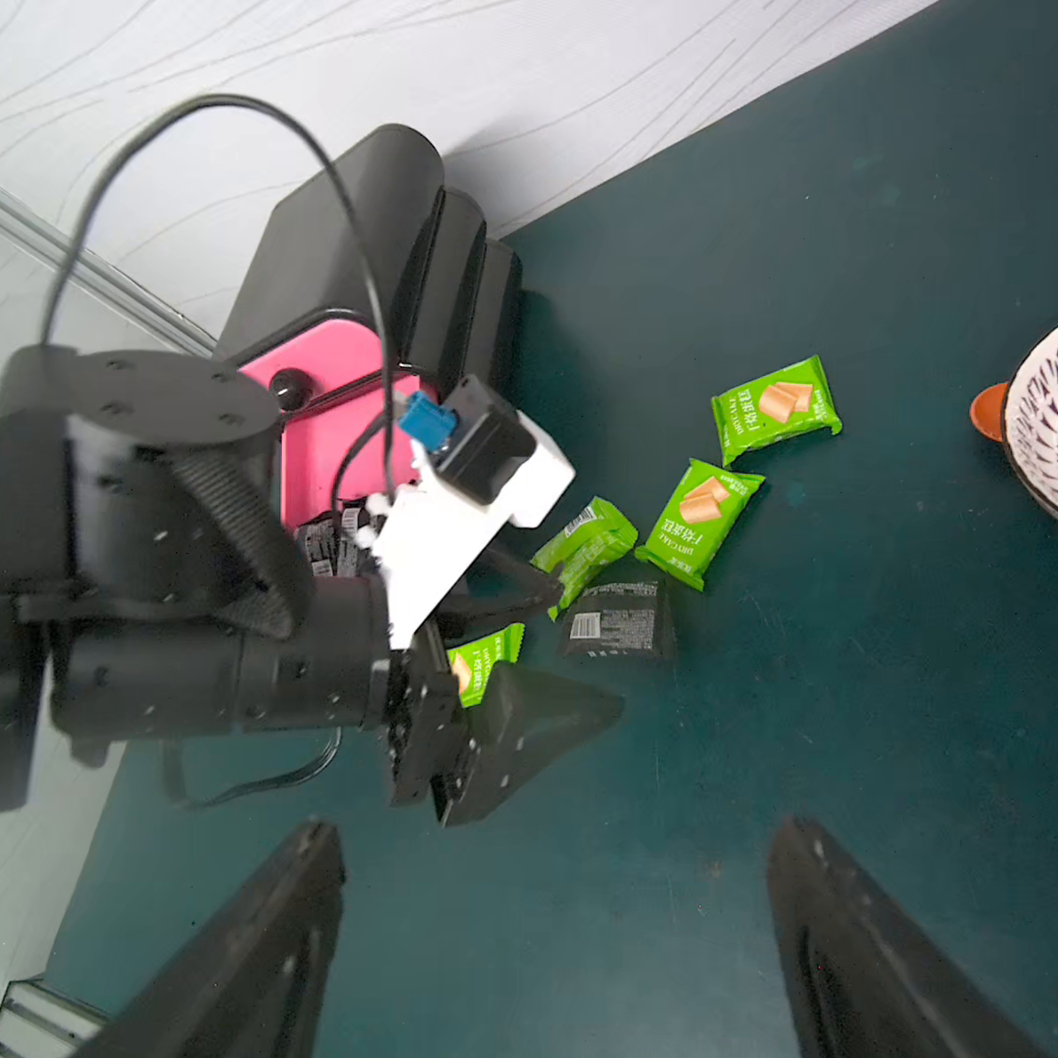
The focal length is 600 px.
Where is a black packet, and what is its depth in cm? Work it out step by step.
Location: (615, 620)
Edges: (559, 620), (671, 620)
Span in pixels = 671 − 559 = 112 px
Real span ≈ 7.6 cm
Distance from the camera = focal length × real span ÷ span in pixels = 600 × 7.6 ÷ 112 = 40.7 cm
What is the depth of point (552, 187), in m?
0.664
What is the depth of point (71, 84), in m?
0.623
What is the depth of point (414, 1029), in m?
0.359
